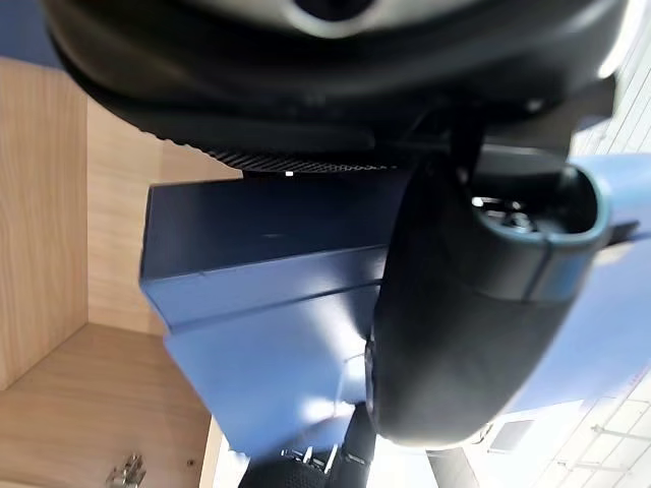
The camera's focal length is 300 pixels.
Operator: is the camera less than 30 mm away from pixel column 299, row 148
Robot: no
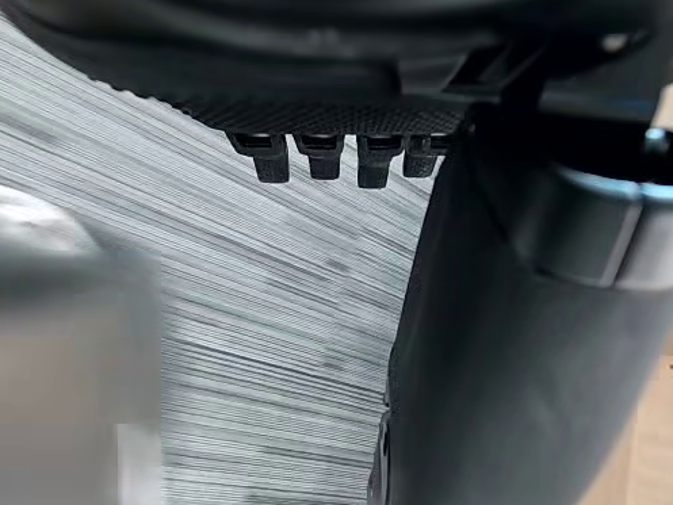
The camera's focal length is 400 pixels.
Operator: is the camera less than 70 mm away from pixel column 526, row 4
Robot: yes
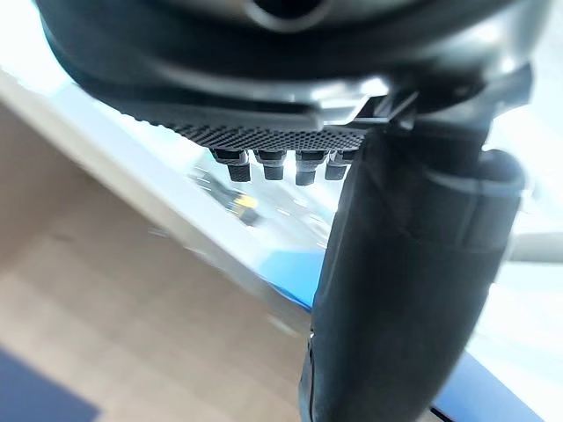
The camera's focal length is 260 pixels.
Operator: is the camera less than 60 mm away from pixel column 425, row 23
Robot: yes
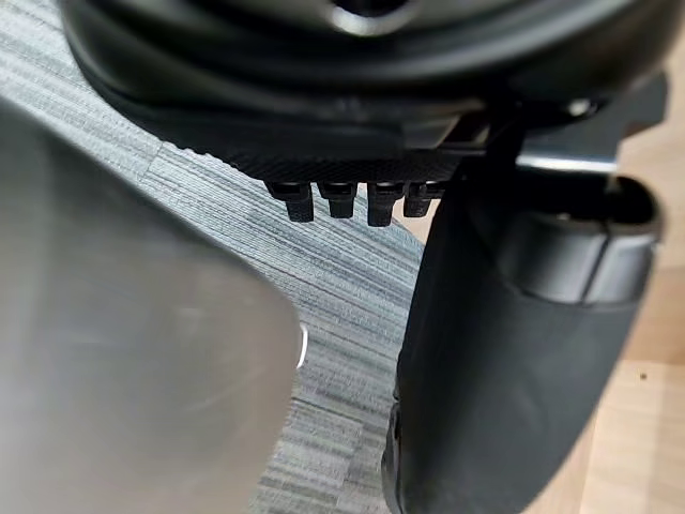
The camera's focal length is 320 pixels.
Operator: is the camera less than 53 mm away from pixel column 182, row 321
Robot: no
